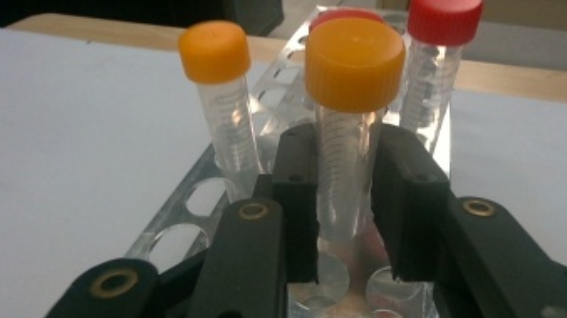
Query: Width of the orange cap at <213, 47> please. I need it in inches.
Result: roughly 0.8 inches
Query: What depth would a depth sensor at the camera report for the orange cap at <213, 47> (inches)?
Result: roughly 4.2 inches
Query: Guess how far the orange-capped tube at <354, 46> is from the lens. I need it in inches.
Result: roughly 2.7 inches
